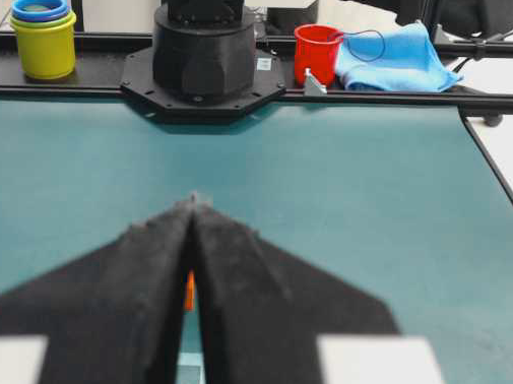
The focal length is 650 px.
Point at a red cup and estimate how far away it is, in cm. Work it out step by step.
Position in the image: (318, 51)
Endpoints: (295, 55), (336, 55)
Size in pixels = 336 - 295 = 41 px
True size ~ 5.0 cm
Distance from the camera = focal length * true size / size in pixels = 650 * 5.0 / 41 = 79.3 cm
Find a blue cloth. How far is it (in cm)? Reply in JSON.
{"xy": [395, 58], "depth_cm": 84.1}
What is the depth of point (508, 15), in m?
1.693
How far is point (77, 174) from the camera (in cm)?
63.9
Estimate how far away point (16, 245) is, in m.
0.543
